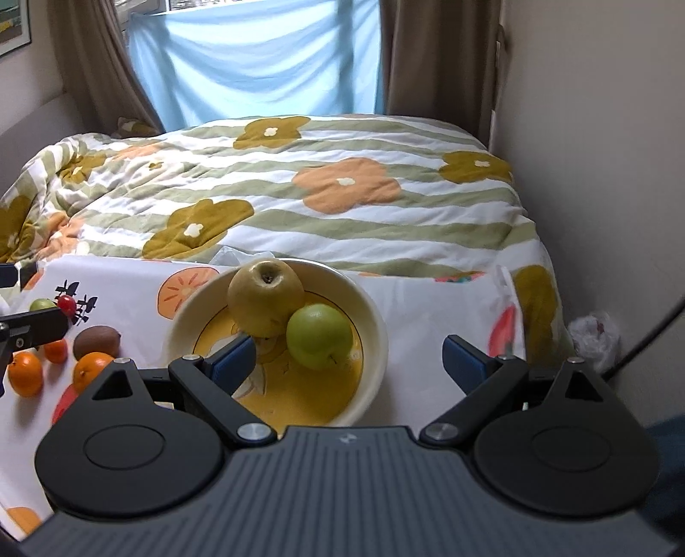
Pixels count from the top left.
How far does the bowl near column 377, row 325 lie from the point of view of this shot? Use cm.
Approximately 26.7 cm.
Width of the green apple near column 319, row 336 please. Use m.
I'd estimate 0.056 m.
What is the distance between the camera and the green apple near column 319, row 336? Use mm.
Around 244 mm.
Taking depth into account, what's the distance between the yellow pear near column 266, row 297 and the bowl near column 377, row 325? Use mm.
That's roughly 97 mm.
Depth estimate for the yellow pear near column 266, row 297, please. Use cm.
Maybe 26.1 cm.
